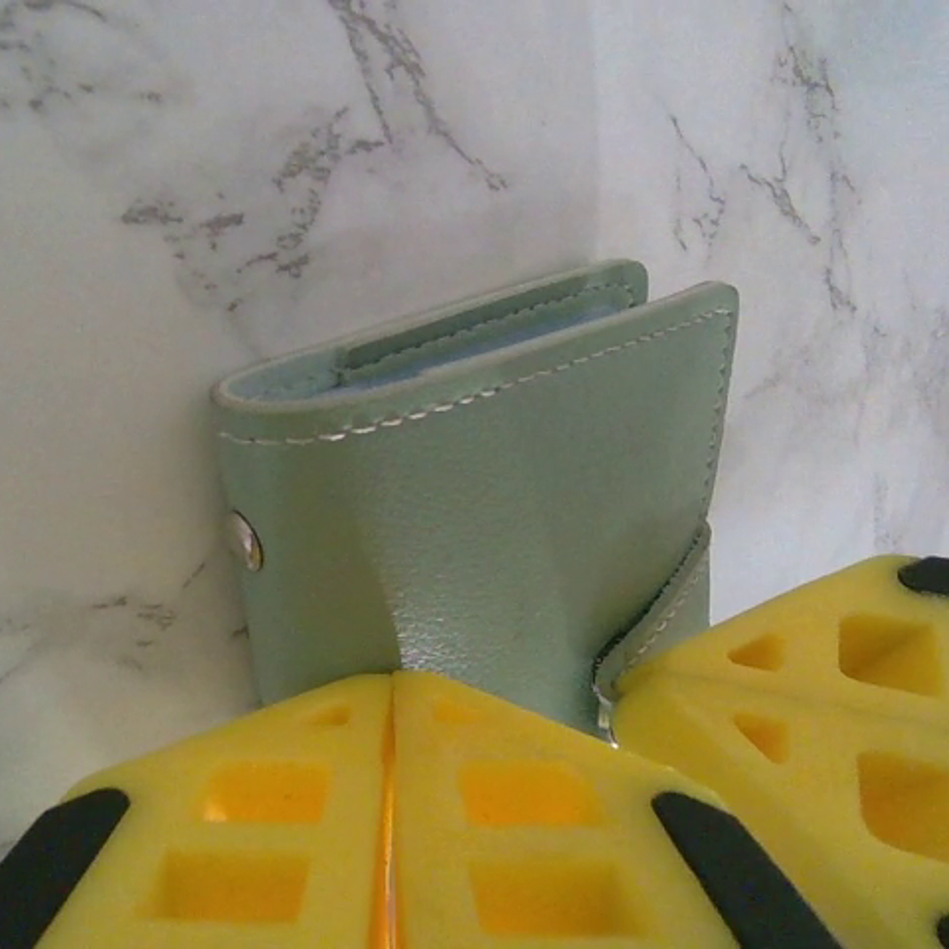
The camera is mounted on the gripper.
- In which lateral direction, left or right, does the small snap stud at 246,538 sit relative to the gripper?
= left
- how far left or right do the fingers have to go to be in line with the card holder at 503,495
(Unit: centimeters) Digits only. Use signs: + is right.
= +1.3
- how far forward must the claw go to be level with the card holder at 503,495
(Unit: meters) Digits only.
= 0.007
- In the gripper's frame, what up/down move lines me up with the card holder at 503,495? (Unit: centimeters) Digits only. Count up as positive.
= +2.7
